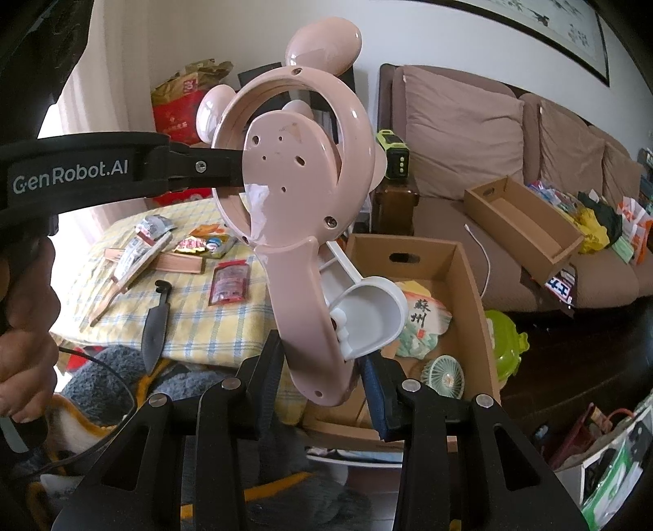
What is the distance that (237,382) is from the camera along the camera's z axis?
0.253 feet

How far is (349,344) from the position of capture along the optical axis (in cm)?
10.0

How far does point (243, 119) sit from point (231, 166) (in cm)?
2.5

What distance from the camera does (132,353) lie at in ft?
0.739

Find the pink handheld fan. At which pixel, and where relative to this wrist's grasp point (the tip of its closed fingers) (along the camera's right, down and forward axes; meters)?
(293,197), offset (-0.011, -0.064, -0.040)

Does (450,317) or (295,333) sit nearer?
(295,333)

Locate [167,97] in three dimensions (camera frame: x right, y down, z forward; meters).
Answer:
(-0.584, -0.663, 0.658)

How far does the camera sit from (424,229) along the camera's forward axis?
0.673m

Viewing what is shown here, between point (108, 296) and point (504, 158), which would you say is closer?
point (108, 296)

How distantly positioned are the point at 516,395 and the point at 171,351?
3.287 ft

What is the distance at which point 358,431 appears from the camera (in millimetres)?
234

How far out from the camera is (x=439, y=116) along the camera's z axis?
0.697 m

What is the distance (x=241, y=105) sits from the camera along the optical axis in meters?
0.092

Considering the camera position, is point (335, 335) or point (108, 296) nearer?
point (335, 335)

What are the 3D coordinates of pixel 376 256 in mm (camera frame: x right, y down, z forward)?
(123, -32, 540)

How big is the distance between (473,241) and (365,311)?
0.668 m

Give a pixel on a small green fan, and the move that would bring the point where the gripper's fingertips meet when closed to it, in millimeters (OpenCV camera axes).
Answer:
[443, 376], offset (186, 124, 197)

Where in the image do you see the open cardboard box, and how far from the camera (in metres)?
(468, 294), 0.384 metres

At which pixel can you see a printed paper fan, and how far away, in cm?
[425, 322], 45.2 cm

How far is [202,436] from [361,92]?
49.92 inches

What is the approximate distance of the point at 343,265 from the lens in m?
0.097
